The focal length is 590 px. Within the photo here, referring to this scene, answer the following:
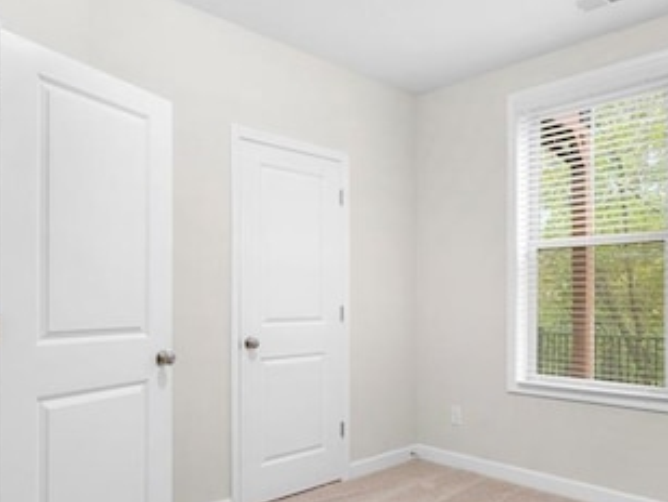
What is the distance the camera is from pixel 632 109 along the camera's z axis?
3300 mm

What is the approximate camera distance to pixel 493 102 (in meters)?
3.91

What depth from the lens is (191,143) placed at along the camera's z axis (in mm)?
3100

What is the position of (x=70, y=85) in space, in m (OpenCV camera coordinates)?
(-0.94, -0.58, 2.21)

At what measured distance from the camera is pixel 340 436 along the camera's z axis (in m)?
3.69

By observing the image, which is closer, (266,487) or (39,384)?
(39,384)

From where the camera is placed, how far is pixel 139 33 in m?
2.95

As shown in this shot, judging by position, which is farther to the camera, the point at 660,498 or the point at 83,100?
the point at 660,498

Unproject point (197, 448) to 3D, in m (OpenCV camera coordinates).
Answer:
(-0.70, 1.02, 2.97)

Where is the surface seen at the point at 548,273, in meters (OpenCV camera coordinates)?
(1.32, 0.15, 3.62)

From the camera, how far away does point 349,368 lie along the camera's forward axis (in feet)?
12.4

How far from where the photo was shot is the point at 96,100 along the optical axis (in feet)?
7.63

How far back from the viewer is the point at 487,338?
3.80m

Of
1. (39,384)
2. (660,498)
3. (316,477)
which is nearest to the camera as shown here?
(39,384)

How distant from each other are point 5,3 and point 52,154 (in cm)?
53

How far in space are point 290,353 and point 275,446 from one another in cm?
54

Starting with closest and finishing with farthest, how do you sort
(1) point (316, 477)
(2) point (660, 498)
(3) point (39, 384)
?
(3) point (39, 384) → (2) point (660, 498) → (1) point (316, 477)

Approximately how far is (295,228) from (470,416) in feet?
5.58

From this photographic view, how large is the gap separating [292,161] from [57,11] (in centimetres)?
146

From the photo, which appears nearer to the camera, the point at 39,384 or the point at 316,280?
the point at 39,384

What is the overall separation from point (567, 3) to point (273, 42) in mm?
1593

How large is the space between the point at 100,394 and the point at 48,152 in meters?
0.89

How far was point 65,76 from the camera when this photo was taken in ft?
7.23
